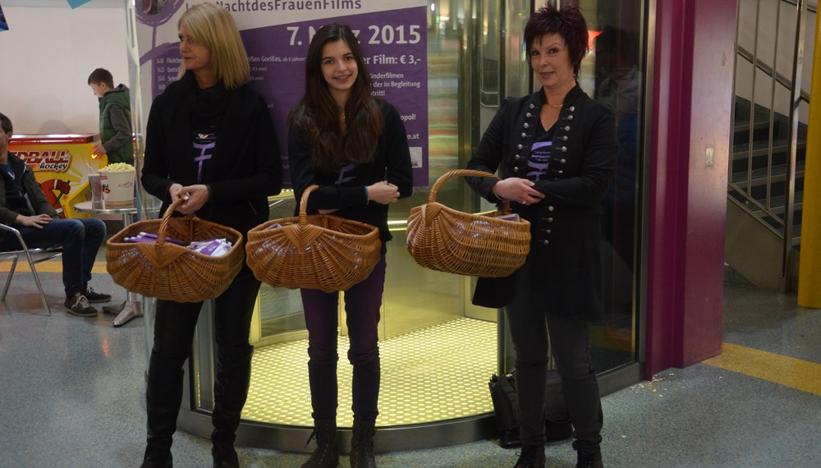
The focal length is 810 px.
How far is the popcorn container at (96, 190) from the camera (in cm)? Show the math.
Edge pixels: (93, 173), (98, 203)
True size: about 19.4 cm
Size in the image = sqrt((98 - 93)^2 + (203 - 173)^2) = 30 px
Depth = focal length * true size / size in the image = 810 * 19.4 / 30 = 523.8 cm
